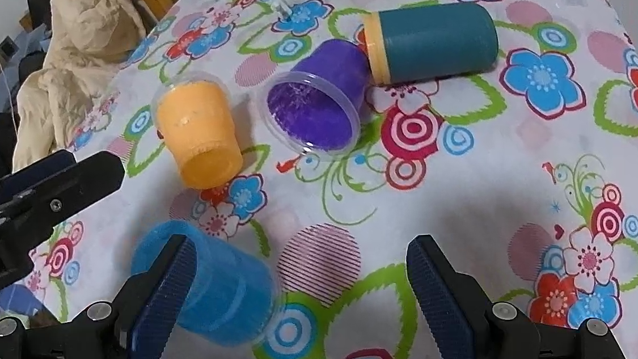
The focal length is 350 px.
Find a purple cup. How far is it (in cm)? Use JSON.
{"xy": [314, 102], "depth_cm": 29.8}
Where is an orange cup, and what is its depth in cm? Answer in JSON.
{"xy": [194, 121], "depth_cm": 26.6}
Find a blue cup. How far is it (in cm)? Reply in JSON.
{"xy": [232, 297], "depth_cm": 17.6}
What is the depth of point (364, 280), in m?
0.21
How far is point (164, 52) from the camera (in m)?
0.50
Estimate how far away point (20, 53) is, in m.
0.99
